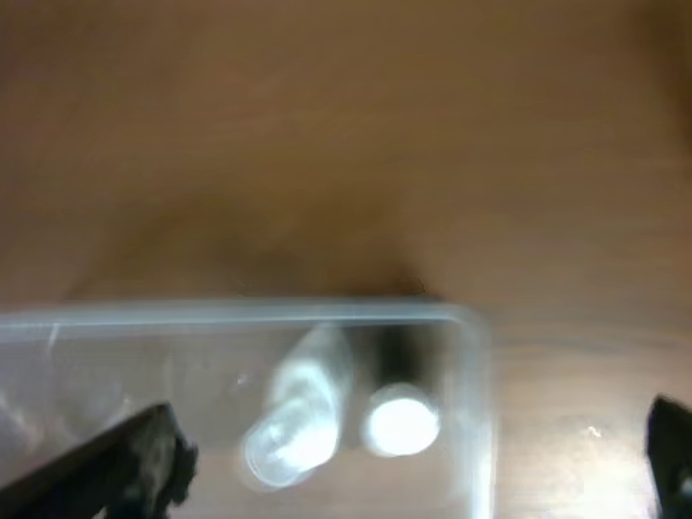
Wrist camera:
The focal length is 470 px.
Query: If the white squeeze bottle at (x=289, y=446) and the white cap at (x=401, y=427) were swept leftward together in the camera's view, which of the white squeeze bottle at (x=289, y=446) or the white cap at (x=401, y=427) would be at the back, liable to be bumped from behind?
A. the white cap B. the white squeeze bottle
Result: A
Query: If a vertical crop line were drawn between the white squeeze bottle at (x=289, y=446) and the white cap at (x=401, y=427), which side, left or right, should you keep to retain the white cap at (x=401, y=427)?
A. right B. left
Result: A
